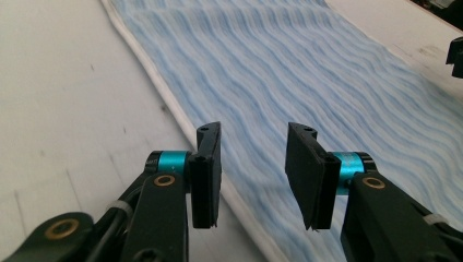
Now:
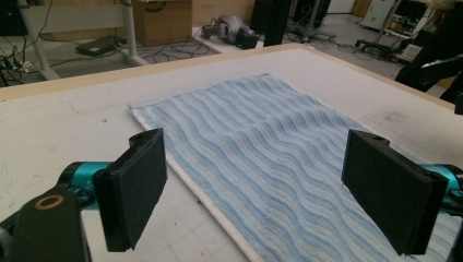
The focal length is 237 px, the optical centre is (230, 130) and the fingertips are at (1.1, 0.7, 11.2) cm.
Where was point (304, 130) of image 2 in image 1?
[300, 29]
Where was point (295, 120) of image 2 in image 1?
[292, 15]
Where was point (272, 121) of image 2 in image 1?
[263, 9]
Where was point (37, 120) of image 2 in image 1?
out of view
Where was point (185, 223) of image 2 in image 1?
[140, 130]
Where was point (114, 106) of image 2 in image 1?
out of view
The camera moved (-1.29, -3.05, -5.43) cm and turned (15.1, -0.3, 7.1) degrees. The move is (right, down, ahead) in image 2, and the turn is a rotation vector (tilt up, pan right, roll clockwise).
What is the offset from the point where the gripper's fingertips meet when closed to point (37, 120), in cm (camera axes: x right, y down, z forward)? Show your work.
In image 1: out of view, so can't triangulate
Estimated depth ≈ 25.4 cm
Right of the camera ≈ -20.9 cm
Down from the camera ≈ -1.0 cm
From the fingertips = (right, down, depth) − fingertips = (-20.9, -1.0, 25.4) − (1.1, 0.7, 11.2) = (-22.0, -1.7, 14.2) cm
Between the fingers? no
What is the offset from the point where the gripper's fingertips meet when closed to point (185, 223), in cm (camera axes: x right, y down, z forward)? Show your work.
In image 1: (140, 130)
Lens distortion: small
Without the rotation = (140, 130) rotated by (-15.1, 0.3, -7.1) degrees = (142, 205)
Parallax in x = 142 − 185 = -43 px
Pixels from centre = 142 − 230 = -88 px
Depth = (focal length × move right − pixels from centre × move ahead) / parallax = (237 × (-1.29) − (-88) × (-5.43)) / (-43) = (-305.73 − 477.84) / (-43) = -783.57 / (-43) = 18.2 cm
Right of the camera = (x − centre x) × depth / focal length = (185 − 230) × 18.2 / 237 = -3.5 cm
Down from the camera = (y − centre y) × depth / focal length = (223 − 130) × 18.2 / 237 = 7.1 cm
From the fingertips = (right, down, depth) − fingertips = (-3.5, 7.1, 18.2) − (1.1, 0.7, 11.2) = (-4.6, 6.4, 7.0) cm
Between the fingers? no
